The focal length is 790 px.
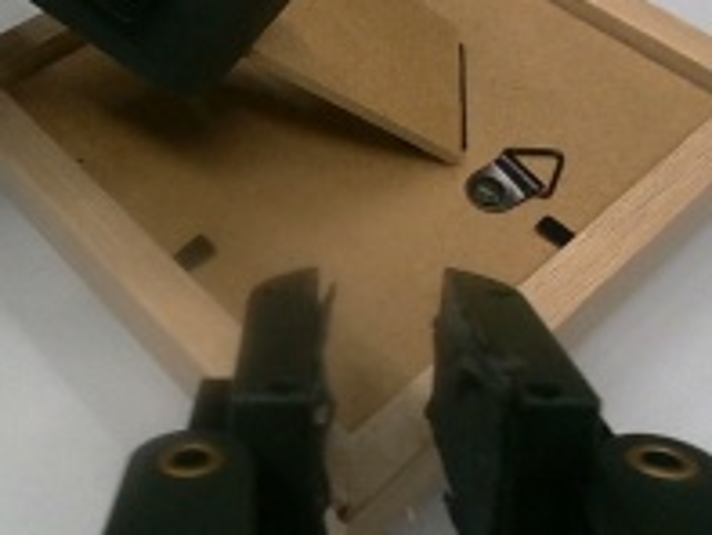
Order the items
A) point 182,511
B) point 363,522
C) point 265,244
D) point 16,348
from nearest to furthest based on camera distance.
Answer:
point 182,511, point 363,522, point 265,244, point 16,348

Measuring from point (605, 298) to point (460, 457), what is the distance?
0.163 ft

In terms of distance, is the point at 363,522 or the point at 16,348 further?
the point at 16,348

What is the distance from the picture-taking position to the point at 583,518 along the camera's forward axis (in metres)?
0.071

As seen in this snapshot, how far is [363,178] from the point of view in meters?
0.132

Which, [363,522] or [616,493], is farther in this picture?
[363,522]

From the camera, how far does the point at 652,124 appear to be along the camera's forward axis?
14.4 cm

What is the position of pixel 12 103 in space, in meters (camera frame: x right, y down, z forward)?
(-0.061, -0.029, 0.138)

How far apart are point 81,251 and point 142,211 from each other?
12 millimetres

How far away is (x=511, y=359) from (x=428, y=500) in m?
0.061

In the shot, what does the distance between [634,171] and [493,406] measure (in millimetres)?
77

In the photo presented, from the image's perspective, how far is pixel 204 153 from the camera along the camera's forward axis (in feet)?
0.445

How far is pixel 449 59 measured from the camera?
152mm

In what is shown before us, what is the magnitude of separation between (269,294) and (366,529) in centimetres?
3.4

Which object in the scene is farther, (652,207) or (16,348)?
(16,348)

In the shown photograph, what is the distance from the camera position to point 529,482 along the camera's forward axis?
0.233 feet

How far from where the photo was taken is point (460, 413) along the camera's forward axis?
8.1 cm

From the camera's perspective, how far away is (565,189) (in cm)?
13.1

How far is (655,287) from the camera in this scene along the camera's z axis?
6.40 inches

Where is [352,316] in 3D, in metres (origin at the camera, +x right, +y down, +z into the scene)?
(-0.001, 0.007, 0.110)

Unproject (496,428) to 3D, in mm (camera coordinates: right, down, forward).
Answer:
(13, 15, 72)

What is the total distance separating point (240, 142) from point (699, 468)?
3.71 inches

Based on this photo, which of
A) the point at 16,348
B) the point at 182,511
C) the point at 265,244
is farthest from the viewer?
the point at 16,348
